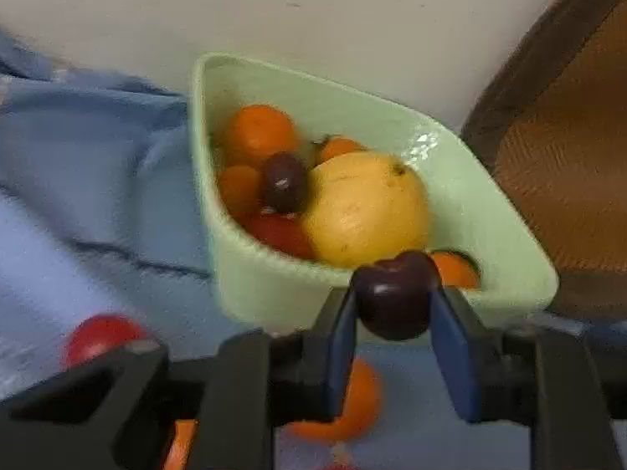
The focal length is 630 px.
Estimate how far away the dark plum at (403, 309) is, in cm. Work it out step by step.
True span ≈ 2.0 cm
Opposite edges: (386, 260), (413, 338)
Span in pixels = √((413 - 386)² + (338 - 260)²) = 83 px
Distance = focal length · true span / span in pixels = 630 · 2.0 / 83 = 15.2 cm
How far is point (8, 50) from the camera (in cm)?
26.6
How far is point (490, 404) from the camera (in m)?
0.10
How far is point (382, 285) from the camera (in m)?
0.14
